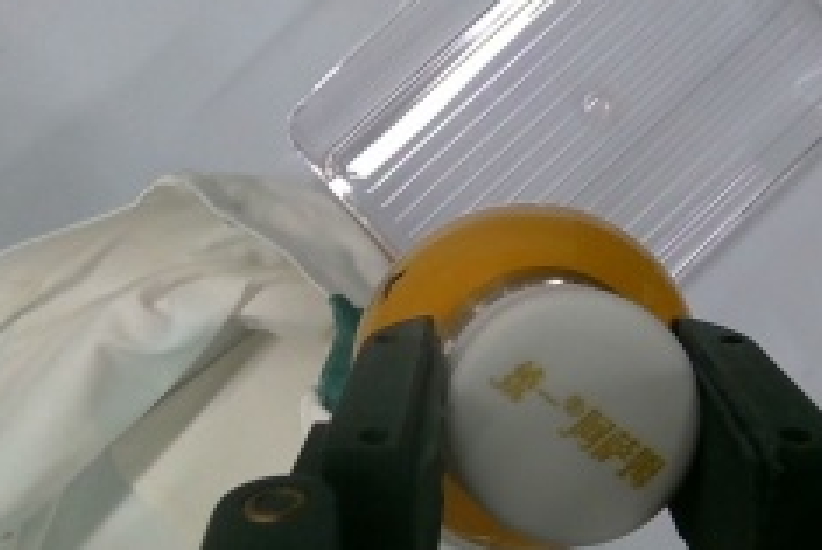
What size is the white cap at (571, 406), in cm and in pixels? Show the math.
Real span ≈ 3.2 cm
Endpoints: (571, 285), (571, 544)
Apparent span = 544 − 285 = 259 px
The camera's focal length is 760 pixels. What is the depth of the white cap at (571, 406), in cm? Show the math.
Distance = focal length × real span ÷ apparent span = 760 × 3.2 ÷ 259 = 9.4 cm
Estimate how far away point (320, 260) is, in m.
0.28
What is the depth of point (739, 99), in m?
0.39
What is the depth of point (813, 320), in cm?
40.1
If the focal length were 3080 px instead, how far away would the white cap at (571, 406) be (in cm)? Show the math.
Distance = focal length × real span ÷ apparent span = 3080 × 3.2 ÷ 259 = 38.1 cm
